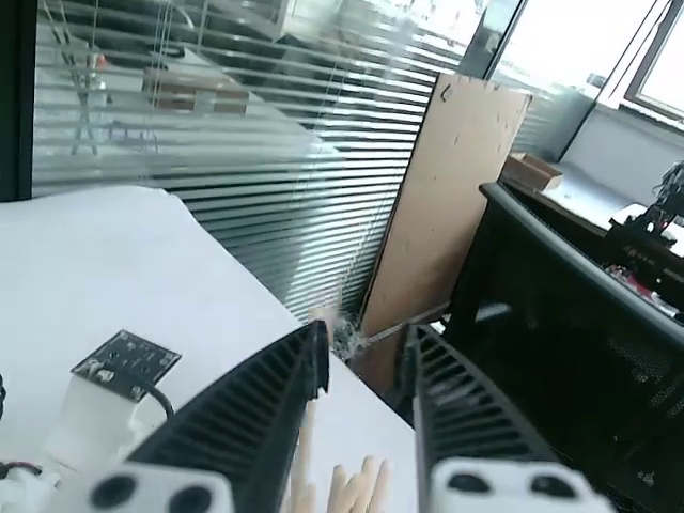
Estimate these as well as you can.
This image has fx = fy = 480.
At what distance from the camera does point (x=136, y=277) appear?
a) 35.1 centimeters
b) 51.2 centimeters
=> b
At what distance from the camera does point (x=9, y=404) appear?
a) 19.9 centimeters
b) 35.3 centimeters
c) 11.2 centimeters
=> b
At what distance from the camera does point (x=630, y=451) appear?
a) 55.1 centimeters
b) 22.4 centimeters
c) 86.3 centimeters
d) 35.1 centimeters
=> a
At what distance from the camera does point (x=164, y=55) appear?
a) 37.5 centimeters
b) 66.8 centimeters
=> b
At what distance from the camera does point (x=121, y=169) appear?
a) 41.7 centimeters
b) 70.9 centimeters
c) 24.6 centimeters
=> b
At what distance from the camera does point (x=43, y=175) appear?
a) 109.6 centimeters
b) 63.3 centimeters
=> b
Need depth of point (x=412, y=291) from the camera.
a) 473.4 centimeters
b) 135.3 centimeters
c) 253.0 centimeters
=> b
